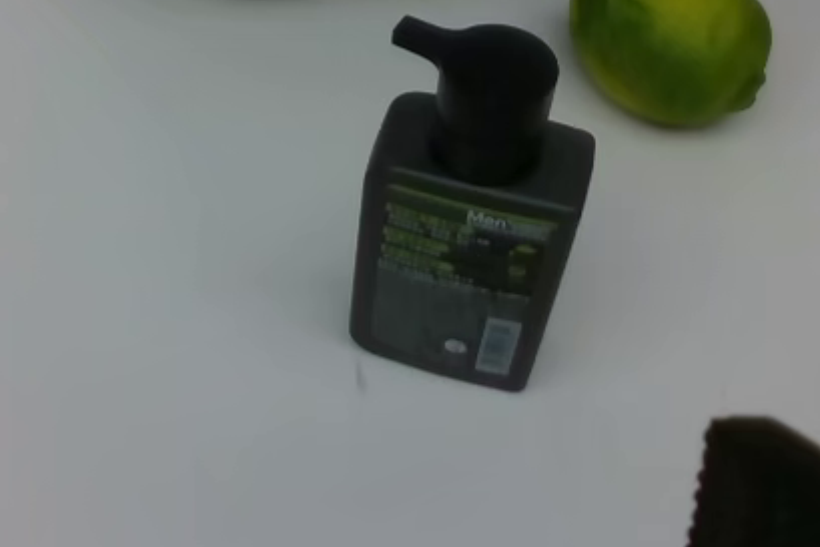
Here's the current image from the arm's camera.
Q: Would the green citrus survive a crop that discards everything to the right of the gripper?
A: no
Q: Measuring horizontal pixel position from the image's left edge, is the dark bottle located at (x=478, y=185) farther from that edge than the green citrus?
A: no
